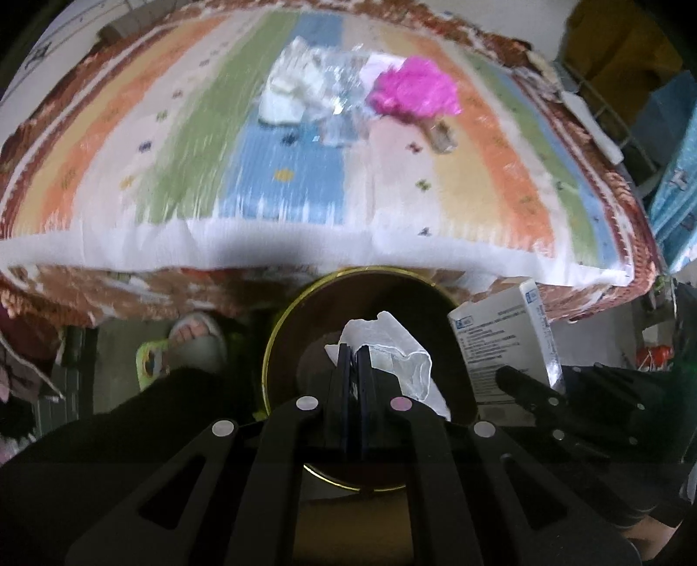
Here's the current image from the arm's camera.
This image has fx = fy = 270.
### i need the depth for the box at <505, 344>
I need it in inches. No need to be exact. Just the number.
6

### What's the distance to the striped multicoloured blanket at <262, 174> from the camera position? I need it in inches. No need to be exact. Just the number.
9

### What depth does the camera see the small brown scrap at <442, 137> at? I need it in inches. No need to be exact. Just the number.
11

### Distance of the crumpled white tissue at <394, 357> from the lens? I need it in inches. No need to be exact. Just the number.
6

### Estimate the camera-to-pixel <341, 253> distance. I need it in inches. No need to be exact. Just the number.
10

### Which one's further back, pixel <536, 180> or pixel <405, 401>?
pixel <536, 180>

